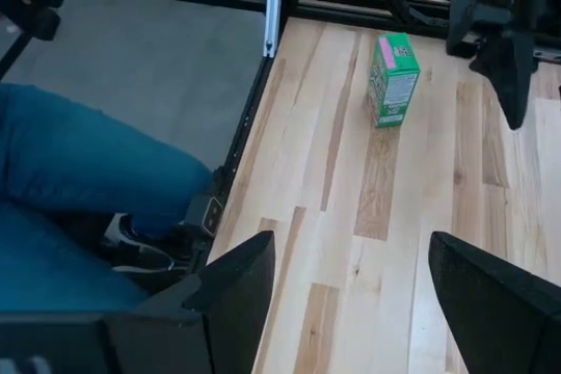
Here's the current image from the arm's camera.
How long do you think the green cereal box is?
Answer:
13.3 centimetres, roughly.
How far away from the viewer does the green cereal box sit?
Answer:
It's 43.5 centimetres away.
